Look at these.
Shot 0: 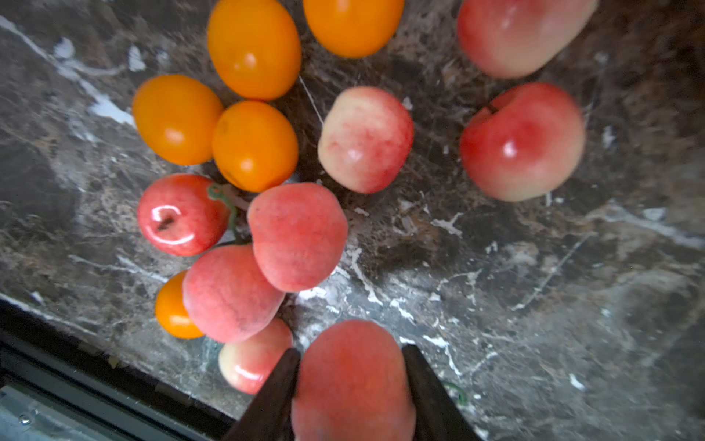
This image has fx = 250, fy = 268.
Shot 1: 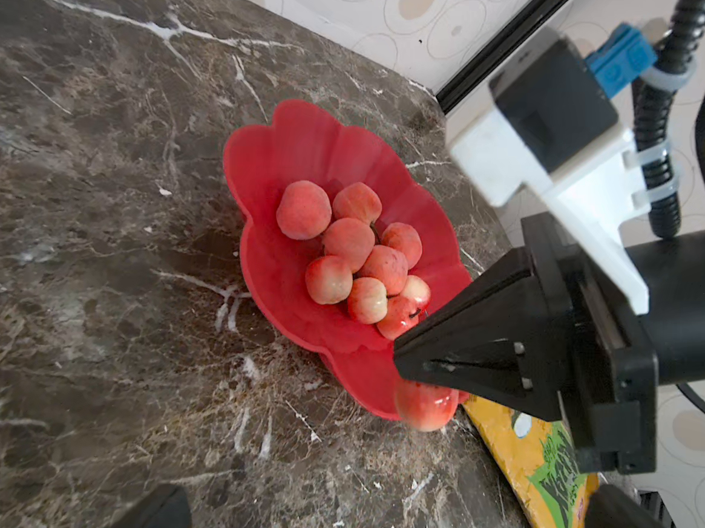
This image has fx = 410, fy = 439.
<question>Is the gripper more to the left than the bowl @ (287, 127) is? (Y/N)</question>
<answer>N</answer>
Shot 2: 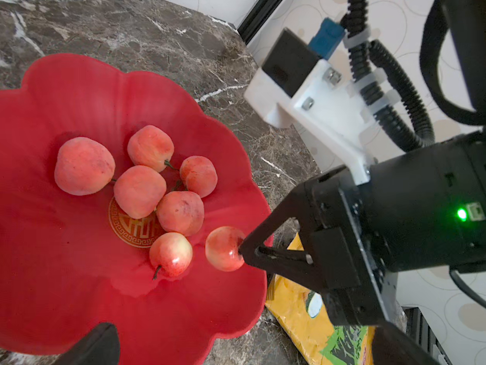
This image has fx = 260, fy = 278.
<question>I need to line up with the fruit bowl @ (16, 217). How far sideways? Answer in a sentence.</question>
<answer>To line the gripper up with the fruit bowl @ (16, 217), it needs to move 5.7 inches left.</answer>
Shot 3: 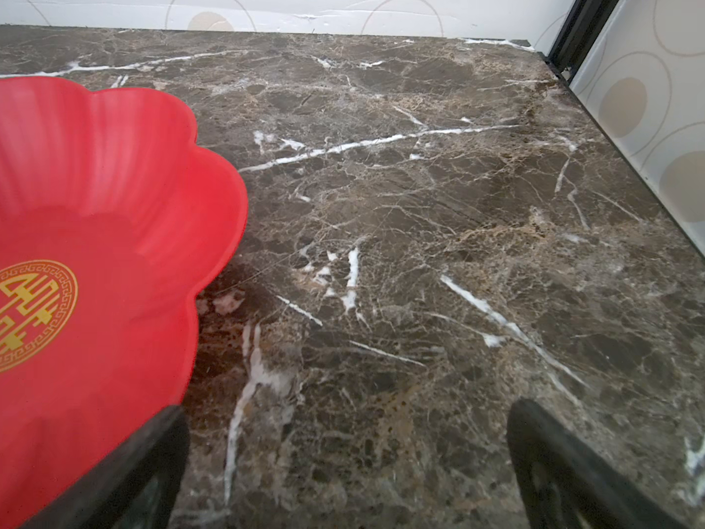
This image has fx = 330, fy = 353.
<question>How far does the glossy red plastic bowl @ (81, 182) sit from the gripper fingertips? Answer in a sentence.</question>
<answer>The gap between the jaw tips and the glossy red plastic bowl @ (81, 182) is about 8.8 inches.</answer>
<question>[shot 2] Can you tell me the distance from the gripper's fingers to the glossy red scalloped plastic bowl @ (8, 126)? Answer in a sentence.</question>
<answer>Measured from the fingertips, the glossy red scalloped plastic bowl @ (8, 126) is 7.6 inches away.</answer>
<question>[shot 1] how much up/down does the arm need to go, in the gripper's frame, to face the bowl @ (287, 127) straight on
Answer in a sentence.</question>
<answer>Measured in the wrist cam image, the bowl @ (287, 127)'s vertical distance from the end effector's aim line is 1.6 inches up.</answer>
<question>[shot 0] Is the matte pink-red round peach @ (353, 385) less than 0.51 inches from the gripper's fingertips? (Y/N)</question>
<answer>N</answer>
